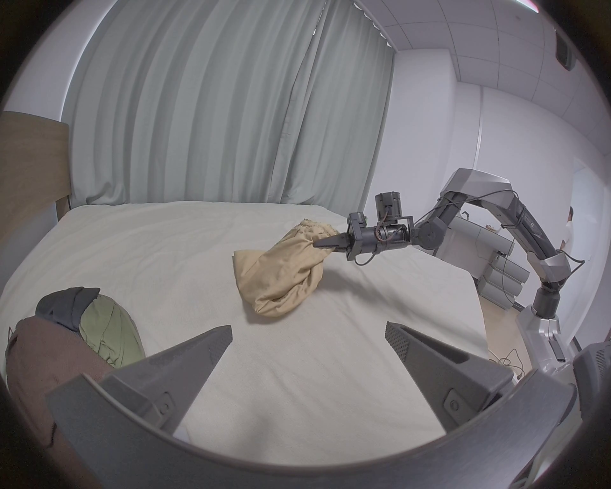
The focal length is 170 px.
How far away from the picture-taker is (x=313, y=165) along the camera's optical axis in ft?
4.586

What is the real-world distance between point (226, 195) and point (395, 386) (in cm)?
126.3

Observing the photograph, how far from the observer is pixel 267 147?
1.119m

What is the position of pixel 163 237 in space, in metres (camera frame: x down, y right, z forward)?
(-0.023, -0.455, 0.432)

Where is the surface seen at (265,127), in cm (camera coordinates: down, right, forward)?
(-84.4, -28.5, 101.7)

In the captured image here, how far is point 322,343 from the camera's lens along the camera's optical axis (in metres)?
0.257

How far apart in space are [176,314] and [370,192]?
2250mm

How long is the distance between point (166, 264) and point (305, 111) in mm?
1432

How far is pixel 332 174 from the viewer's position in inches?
62.42

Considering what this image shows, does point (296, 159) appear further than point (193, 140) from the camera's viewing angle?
Yes

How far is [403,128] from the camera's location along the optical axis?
1.563 meters

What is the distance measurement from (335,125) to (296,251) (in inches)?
60.66

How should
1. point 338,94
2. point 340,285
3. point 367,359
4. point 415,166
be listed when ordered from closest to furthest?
point 367,359 < point 340,285 < point 338,94 < point 415,166

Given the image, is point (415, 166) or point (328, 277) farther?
point (415, 166)

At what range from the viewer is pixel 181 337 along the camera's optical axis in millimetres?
197

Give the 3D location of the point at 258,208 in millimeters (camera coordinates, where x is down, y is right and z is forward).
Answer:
(-246, -312, 1070)

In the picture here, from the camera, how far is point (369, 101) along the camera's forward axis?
141.3cm

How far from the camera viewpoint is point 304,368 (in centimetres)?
21.0

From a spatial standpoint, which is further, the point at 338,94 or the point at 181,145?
the point at 338,94

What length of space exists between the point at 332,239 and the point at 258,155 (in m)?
1.076

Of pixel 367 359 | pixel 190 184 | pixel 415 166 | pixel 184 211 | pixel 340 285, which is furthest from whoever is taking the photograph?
pixel 415 166

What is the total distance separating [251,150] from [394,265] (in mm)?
1145

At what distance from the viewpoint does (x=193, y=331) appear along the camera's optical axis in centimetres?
21.3
